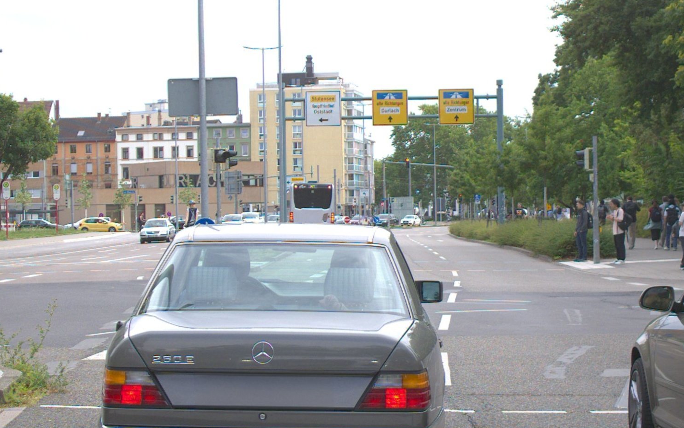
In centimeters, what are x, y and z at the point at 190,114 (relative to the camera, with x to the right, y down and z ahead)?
(-382, -247, 3967)

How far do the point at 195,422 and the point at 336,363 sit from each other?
66 centimetres

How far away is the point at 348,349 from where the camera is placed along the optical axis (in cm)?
676

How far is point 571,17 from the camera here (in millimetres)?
66662

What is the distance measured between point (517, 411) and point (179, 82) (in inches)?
1114

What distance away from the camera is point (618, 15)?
64.2 metres

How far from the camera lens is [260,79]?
39892mm

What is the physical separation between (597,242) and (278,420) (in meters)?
39.3

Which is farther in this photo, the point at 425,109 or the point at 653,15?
the point at 425,109

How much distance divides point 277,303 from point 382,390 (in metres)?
2.21

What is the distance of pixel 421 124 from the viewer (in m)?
77.4

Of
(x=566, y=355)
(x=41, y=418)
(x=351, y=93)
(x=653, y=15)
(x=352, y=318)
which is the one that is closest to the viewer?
(x=352, y=318)

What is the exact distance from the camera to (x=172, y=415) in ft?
22.3

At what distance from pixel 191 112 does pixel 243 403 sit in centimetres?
3325

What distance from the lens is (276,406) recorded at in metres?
6.83

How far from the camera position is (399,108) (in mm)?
77594

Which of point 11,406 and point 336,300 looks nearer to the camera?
point 336,300

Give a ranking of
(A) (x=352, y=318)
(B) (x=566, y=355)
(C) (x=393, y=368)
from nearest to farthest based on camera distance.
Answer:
(C) (x=393, y=368)
(A) (x=352, y=318)
(B) (x=566, y=355)

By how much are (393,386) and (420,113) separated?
71152 mm

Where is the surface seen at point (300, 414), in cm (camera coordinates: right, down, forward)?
(-18, 85, 676)

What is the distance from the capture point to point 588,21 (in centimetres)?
6349

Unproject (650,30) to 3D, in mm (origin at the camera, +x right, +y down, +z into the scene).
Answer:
(12392, -7287, 63854)

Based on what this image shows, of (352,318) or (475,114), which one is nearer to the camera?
(352,318)
